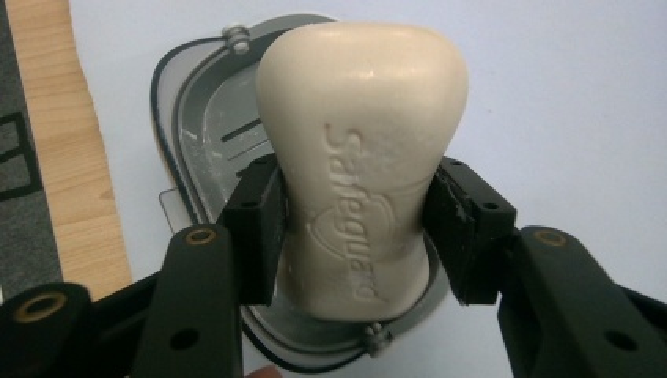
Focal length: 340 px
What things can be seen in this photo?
A cream bar of soap, a grey soap dish with a dark cord, black gripper fingers, a white sheet, a wooden surface, a bit of grey flooring and a fingertip.

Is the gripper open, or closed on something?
Closed on something

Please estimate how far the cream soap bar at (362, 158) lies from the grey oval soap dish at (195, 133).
around 8.1cm

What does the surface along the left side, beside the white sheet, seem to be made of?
Light wood or wood laminate

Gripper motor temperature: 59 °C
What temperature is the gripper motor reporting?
The gripper motor is reporting 59 °C.

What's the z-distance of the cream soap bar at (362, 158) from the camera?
around 8.4cm

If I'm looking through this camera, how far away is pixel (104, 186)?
around 16.6cm

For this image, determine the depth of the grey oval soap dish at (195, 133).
around 13.5cm

